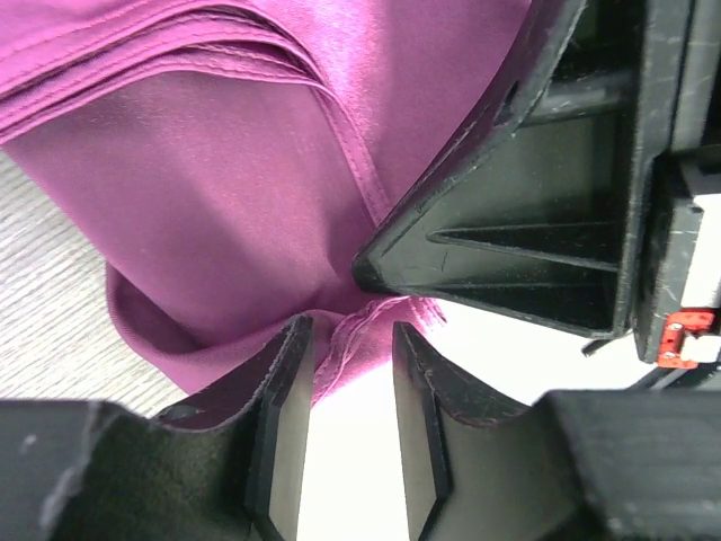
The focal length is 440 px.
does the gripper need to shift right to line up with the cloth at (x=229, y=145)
no

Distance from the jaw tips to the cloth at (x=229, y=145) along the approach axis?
Still 30 mm.

